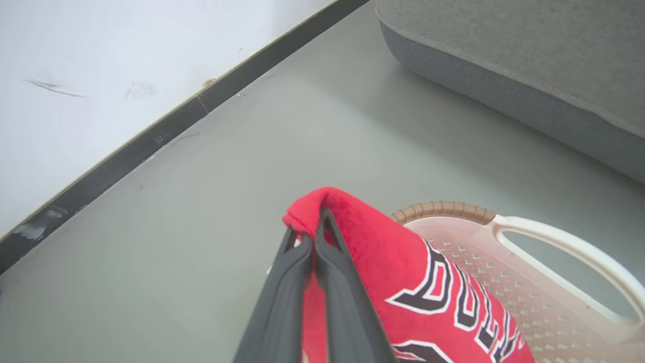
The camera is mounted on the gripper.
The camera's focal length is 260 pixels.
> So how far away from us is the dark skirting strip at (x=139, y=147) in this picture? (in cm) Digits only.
47.3
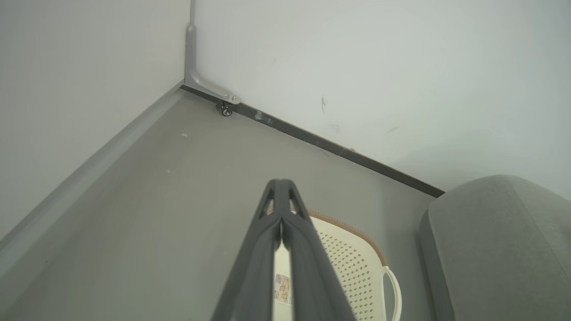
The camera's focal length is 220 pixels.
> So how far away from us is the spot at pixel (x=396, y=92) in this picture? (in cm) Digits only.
71.1
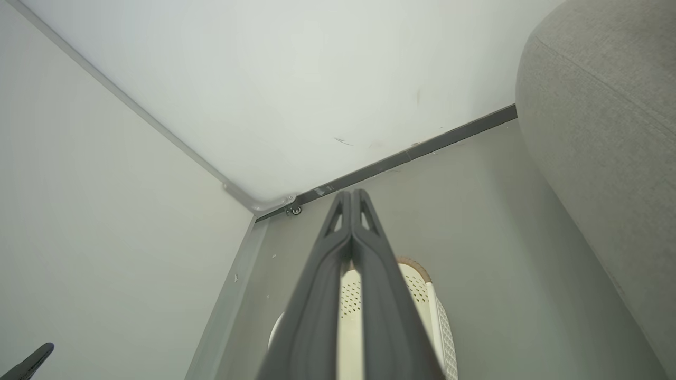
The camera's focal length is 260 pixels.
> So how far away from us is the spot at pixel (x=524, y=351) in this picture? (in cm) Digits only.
41.1
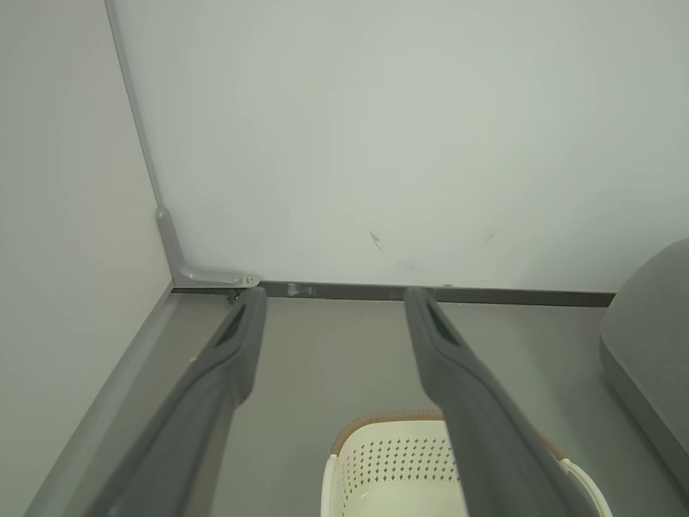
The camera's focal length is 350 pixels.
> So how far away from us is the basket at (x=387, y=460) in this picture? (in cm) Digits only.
51.1
